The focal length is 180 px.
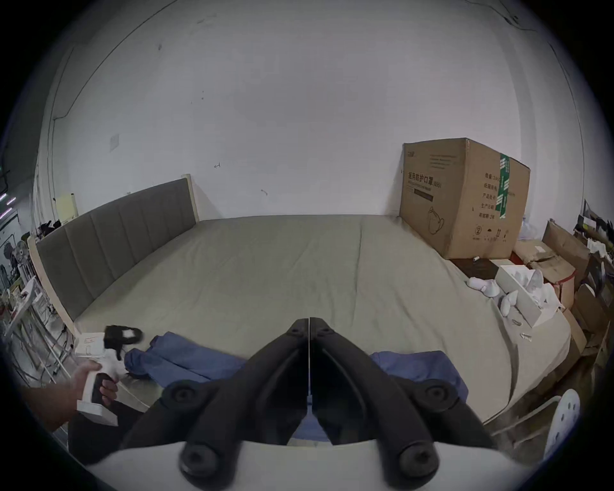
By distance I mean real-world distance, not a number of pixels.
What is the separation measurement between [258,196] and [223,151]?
0.418 metres

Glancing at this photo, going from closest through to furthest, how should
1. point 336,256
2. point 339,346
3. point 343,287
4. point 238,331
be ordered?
point 339,346
point 238,331
point 343,287
point 336,256

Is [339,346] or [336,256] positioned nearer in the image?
[339,346]

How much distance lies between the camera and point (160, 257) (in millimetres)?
740

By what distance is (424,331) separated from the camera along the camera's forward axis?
1.125ft

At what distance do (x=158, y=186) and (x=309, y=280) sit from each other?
1.068 metres

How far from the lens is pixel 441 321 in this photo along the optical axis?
35.7 cm

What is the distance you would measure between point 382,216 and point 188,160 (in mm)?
1467

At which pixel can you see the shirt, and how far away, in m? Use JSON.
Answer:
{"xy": [185, 359], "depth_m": 0.279}

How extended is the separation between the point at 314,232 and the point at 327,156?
52.3 centimetres

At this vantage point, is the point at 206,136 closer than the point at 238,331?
No

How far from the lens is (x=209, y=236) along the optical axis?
3.114ft

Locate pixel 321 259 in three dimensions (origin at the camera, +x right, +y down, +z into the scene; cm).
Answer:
(5.4, 5.0, 67.2)

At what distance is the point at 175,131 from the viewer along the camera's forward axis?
97.2 cm

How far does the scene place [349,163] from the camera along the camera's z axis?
1.055 metres

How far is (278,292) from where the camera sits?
512 millimetres

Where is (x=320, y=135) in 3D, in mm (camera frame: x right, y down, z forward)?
(86, -685, 989)

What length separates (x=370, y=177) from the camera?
108.2 centimetres
